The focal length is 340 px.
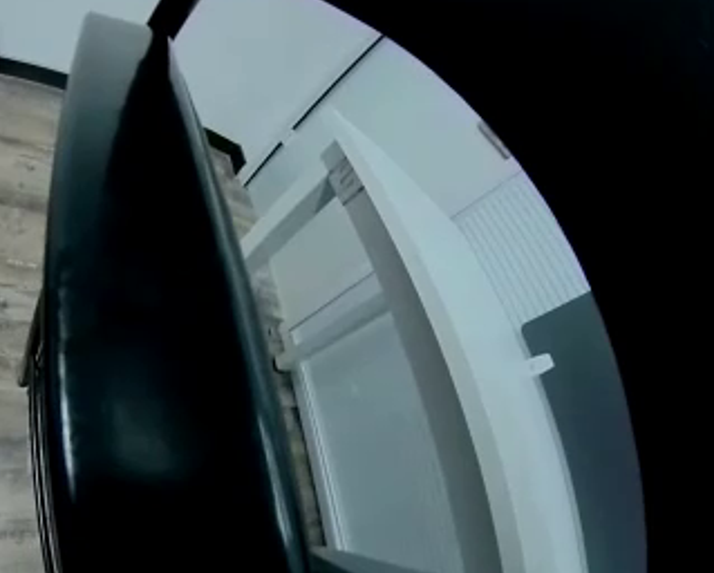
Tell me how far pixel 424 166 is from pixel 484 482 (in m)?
1.08

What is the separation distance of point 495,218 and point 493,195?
70 millimetres

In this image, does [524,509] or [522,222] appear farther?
[522,222]

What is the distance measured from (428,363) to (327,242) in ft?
3.42

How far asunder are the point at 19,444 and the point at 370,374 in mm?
1006

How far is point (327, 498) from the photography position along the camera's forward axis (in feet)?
3.28

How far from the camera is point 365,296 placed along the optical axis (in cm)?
119.2

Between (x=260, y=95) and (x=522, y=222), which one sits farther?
(x=260, y=95)

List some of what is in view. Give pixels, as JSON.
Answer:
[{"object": "dark chair panel", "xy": [155, 383]}]

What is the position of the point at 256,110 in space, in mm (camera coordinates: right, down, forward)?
(-464, -953, 1758)

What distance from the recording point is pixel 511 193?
1010 mm

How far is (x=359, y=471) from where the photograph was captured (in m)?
1.01

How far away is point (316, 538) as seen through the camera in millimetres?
938

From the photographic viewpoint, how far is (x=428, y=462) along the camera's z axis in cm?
90.8

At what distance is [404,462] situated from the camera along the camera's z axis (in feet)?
3.09

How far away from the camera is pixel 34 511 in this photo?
14.16 inches

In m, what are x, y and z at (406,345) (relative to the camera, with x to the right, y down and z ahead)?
(0.060, 0.069, 0.421)

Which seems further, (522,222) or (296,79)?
(296,79)
